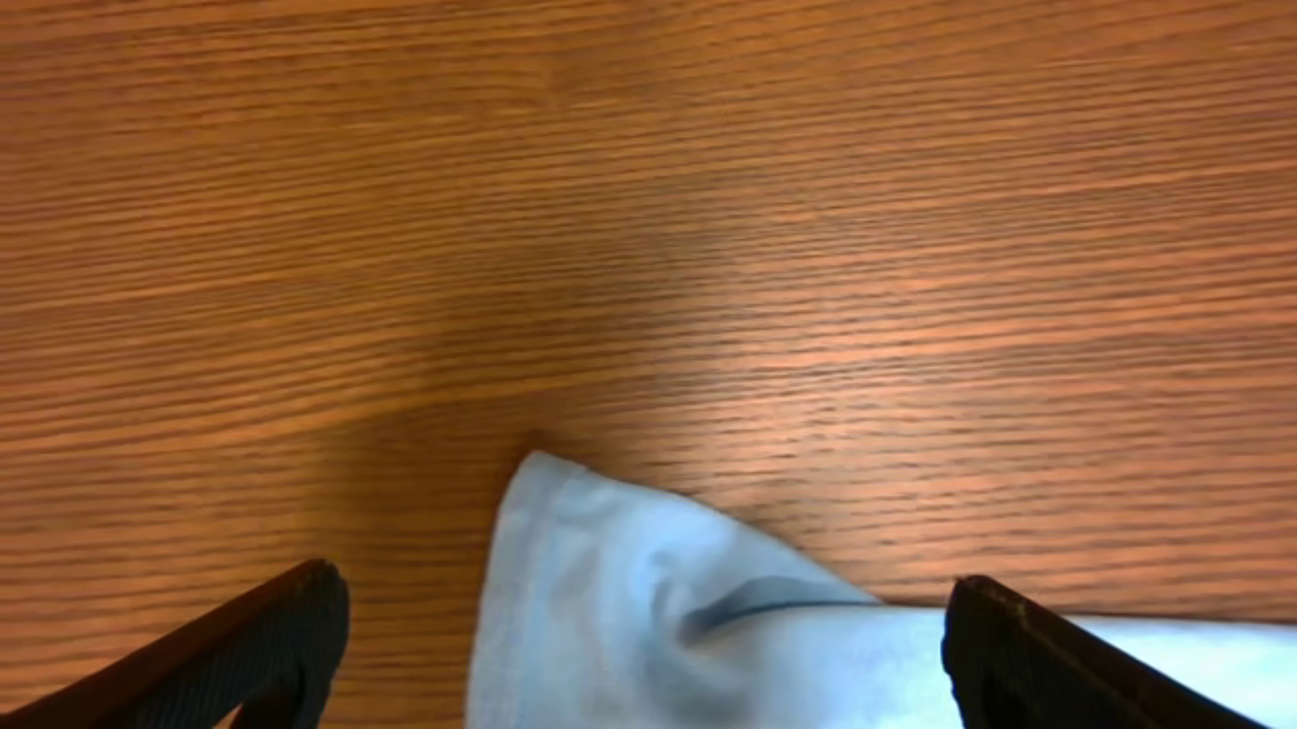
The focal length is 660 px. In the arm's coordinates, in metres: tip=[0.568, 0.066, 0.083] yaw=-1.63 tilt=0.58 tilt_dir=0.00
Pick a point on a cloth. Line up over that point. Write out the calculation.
Cloth: at (663, 624)
Going straight down, the gripper lands at: (659, 529)
Offset right in the image ≈ 0.001 m
Offset up in the image ≈ -0.025 m
Image right, in the arm's axes = (cos(yaw), sin(yaw)) = (cos(-1.63), sin(-1.63)) = (-0.059, -0.998)
Image up, in the arm's axes = (-sin(yaw), cos(yaw)) = (0.998, -0.059)
Move = offset right · image right + offset up · image up = 0.001 · (-0.059, -0.998) + (-0.025) · (0.998, -0.059) = (-0.025, 0.000) m
New position = tip + move = (0.568, 0.066) + (-0.025, 0.000) = (0.543, 0.066) m
Length of the move = √((-0.025)² + 0.000²) = 0.025 m
Already lined up (within 0.02 m)? 0.025 ≥ 0.02, so no
